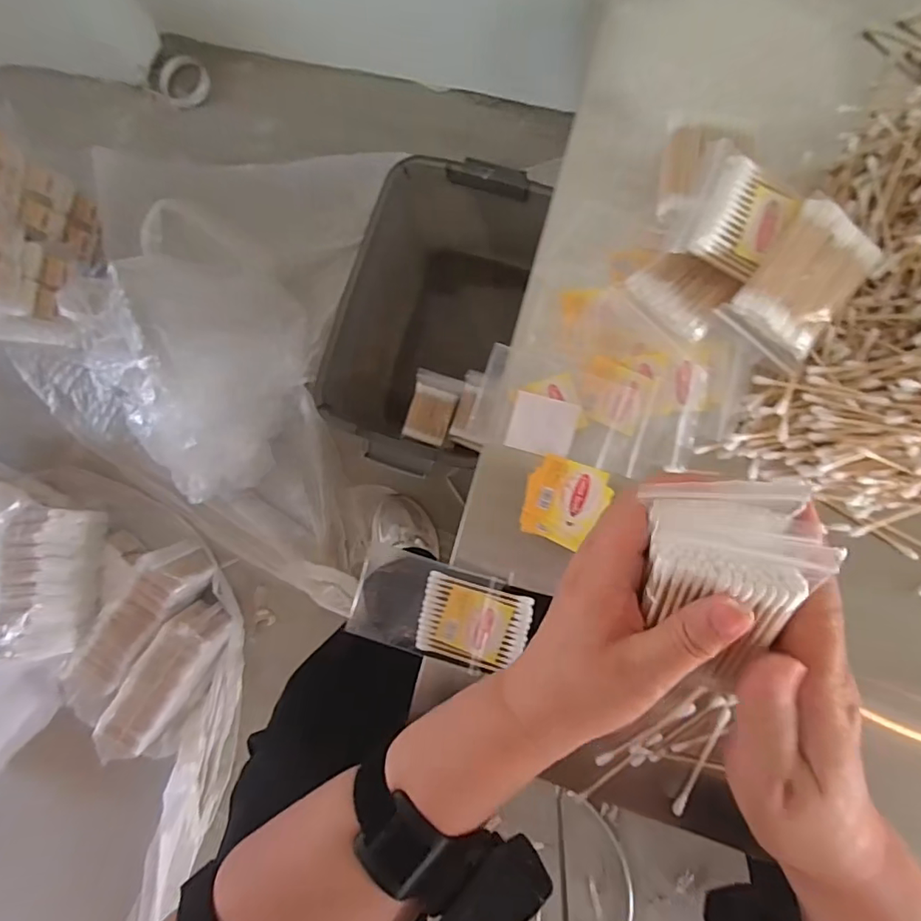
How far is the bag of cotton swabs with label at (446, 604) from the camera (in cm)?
36.5
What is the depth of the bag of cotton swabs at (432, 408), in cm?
72.4
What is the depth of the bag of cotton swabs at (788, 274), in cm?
30.9
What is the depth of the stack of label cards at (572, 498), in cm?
35.5
